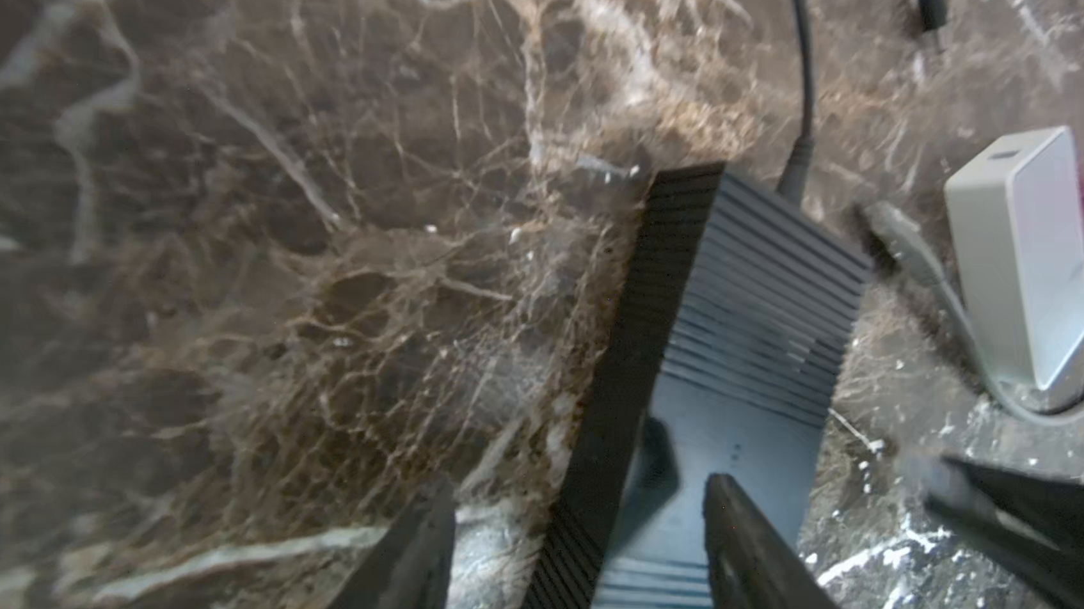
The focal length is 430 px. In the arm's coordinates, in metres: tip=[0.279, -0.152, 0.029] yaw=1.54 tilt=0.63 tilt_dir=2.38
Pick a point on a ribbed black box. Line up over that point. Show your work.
Ribbed black box: pixel (739, 304)
Where the gripper would land: (536, 462)
Gap right in the image ≈ 0.043 m
Gap up in the image ≈ 0.040 m
Image right, in the arm's axes = (cos(yaw), sin(yaw)) = (cos(1.54), sin(1.54)) = (0.031, 1.000)
Image up, in the arm's axes = (-sin(yaw), cos(yaw)) = (-1.000, 0.031)
Move = gap right × image right + gap up × image up = 0.043 × (0.031, 1.000) + 0.040 × (-1.000, 0.031) = (-0.039, 0.044) m
Target = tip + move = (0.279, -0.152) + (-0.039, 0.044) = (0.240, -0.108) m
Distance to move = √((-0.039)² + 0.044²) = 0.059 m
Lined up before the move (within 0.02 m)? 0.059 ≥ 0.02, so no
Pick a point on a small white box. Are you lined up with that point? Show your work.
Small white box: pixel (1012, 195)
Where the gripper would land: (536, 462)
Gap right in the image ≈ 0.204 m
Gap up in the image ≈ 0.074 m
Image right, in the arm's axes = (cos(yaw), sin(yaw)) = (cos(1.54), sin(1.54)) = (0.031, 1.000)
Image up, in the arm's axes = (-sin(yaw), cos(yaw)) = (-1.000, 0.031)
Move = gap right × image right + gap up × image up = 0.204 × (0.031, 1.000) + 0.074 × (-1.000, 0.031) = (-0.068, 0.206) m
Target = tip + move = (0.279, -0.152) + (-0.068, 0.206) = (0.211, 0.054) m
Distance to move = √((-0.068)² + 0.206²) = 0.217 m
Lined up (within 0.02 m)? 0.217 ≥ 0.02, so no
